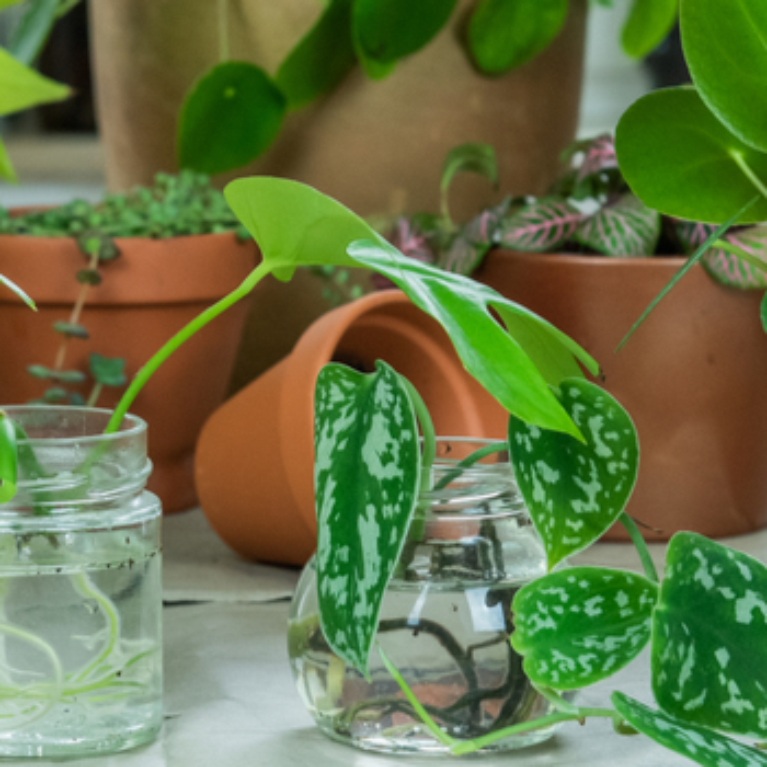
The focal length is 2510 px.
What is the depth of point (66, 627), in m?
0.659
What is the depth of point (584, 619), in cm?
62.7
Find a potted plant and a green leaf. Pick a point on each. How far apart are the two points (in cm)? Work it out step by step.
Potted plant: pixel (110, 305), depth ≈ 89.2 cm
Green leaf: pixel (362, 496), depth ≈ 60.8 cm
Offset across the image ≈ 8.9 cm
Depth offset = 89.2 - 60.8 = 28.4 cm
Total distance = √(offset across the image² + depth offset²) = √(8.9² + 28.4²) = 29.8 cm
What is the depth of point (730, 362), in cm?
86.2
